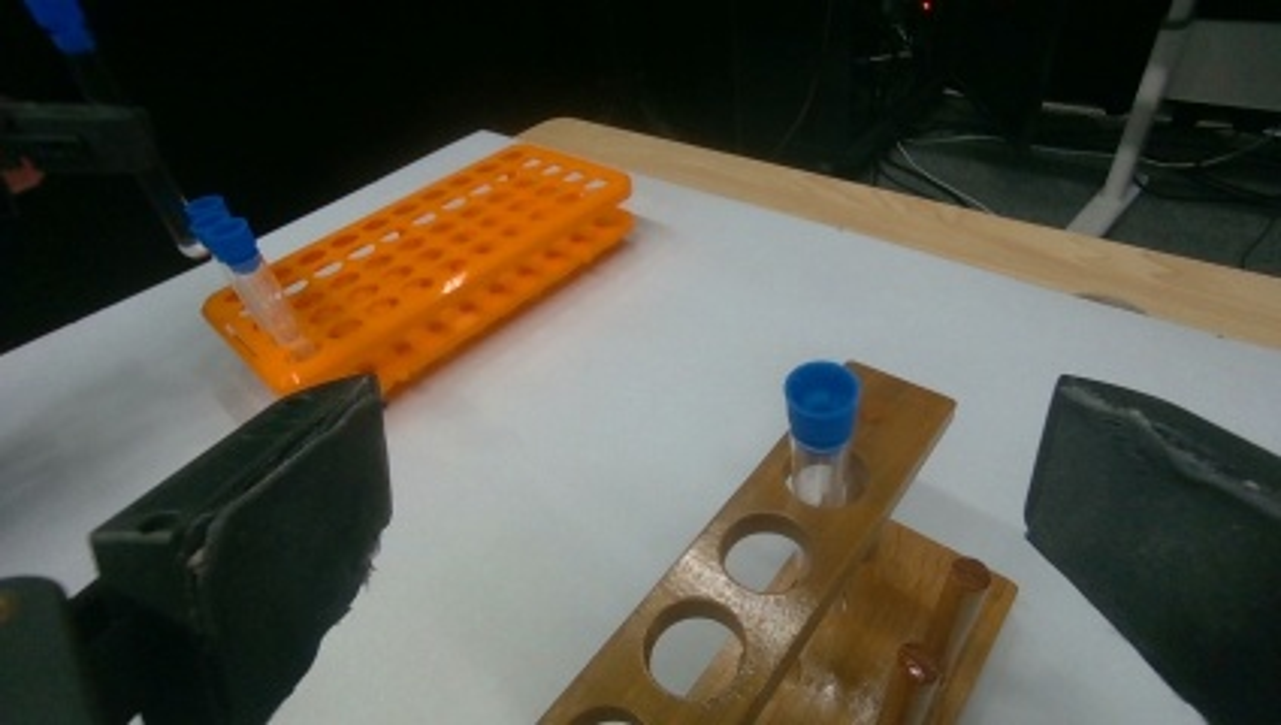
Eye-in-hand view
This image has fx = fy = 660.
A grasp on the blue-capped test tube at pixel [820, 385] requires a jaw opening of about 13 mm.
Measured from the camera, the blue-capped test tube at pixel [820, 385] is 152 mm away.
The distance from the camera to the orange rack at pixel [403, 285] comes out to 360 mm.
